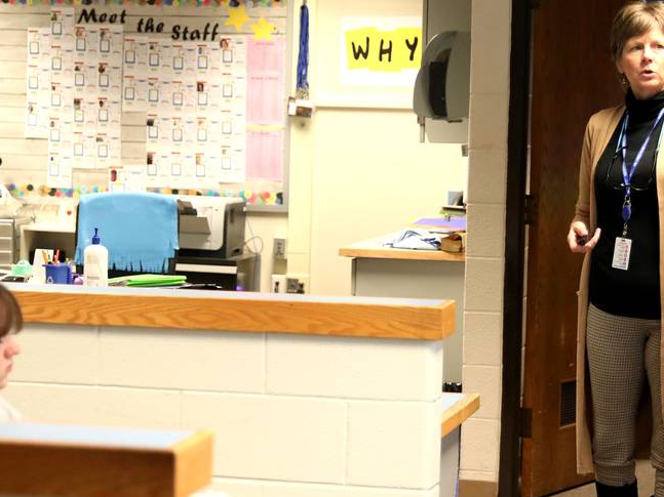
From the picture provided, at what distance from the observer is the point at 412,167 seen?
9.02m

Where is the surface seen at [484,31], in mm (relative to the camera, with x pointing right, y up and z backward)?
(544, 775, -5649)

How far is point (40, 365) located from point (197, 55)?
243 inches

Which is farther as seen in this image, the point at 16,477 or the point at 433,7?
the point at 433,7

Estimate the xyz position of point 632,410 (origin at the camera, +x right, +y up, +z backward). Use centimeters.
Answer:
(78, -42, -411)

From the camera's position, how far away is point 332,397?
308 centimetres

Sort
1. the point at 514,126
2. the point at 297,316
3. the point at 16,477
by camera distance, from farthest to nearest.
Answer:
the point at 514,126 → the point at 297,316 → the point at 16,477

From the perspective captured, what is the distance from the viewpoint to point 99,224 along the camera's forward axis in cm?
738

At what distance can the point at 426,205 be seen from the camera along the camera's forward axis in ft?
29.7

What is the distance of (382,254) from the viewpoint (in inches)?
248

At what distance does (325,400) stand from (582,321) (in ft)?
4.32

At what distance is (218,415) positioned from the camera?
123 inches

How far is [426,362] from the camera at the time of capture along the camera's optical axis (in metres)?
3.04

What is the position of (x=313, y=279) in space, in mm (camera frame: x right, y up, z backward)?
(-108, -179, -9217)

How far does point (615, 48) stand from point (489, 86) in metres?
1.53

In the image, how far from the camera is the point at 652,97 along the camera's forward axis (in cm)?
411

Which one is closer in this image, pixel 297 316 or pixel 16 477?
pixel 16 477

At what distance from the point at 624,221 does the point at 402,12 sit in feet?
16.6

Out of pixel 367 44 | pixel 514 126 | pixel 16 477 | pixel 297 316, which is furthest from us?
pixel 367 44

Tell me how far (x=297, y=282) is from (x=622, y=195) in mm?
5171

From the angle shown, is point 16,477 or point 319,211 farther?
point 319,211

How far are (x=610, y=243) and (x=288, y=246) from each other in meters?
5.11

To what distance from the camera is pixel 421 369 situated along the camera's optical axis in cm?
305
